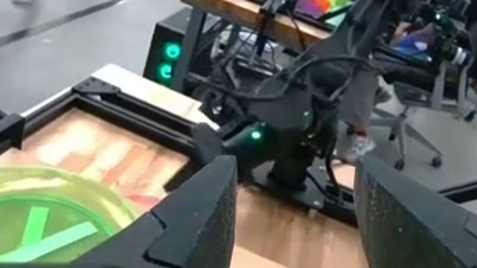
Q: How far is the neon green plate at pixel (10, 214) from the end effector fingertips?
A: Approximately 0.289 meters.
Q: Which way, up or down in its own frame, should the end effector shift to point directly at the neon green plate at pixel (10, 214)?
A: Down.
